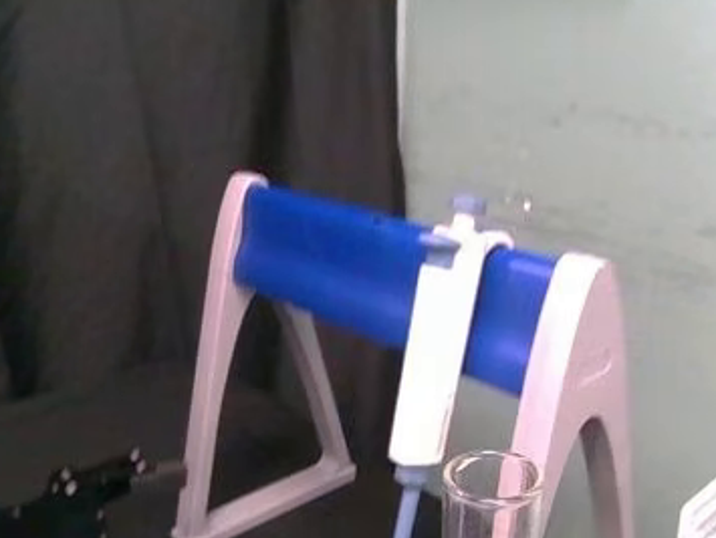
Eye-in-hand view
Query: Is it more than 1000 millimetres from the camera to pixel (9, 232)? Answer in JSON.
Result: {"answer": false}
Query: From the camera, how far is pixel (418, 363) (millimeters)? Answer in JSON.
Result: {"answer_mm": 389}
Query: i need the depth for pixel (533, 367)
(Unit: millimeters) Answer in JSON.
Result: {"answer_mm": 367}
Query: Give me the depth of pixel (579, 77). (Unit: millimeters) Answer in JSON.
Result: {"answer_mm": 803}
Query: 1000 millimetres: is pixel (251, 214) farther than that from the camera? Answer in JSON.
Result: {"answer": false}
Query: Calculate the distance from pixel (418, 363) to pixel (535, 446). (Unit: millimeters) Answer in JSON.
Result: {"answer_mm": 70}
